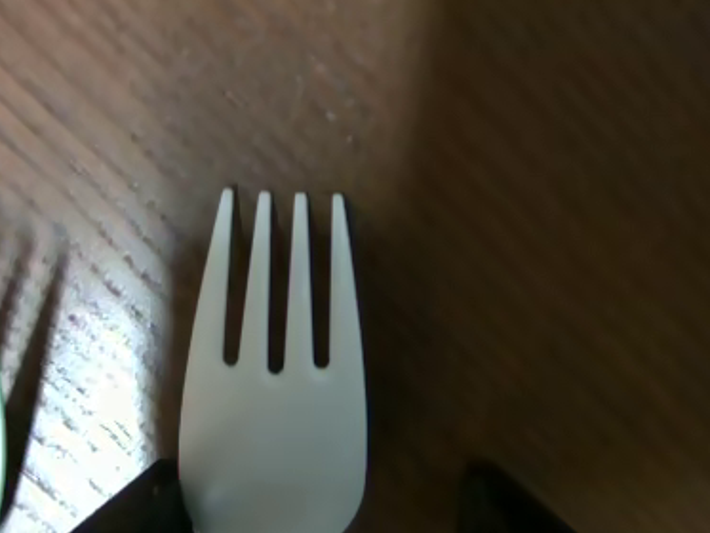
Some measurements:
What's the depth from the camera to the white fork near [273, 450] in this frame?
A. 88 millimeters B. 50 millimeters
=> A.
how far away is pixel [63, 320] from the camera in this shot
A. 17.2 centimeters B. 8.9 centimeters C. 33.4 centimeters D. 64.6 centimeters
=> B.
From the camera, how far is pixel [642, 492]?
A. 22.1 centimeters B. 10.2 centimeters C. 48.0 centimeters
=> B.
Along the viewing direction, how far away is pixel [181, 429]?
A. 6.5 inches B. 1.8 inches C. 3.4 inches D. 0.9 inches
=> C.
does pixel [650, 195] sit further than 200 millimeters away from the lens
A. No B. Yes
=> A.
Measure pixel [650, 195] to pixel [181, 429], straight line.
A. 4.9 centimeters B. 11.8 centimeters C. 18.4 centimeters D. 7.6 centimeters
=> D.
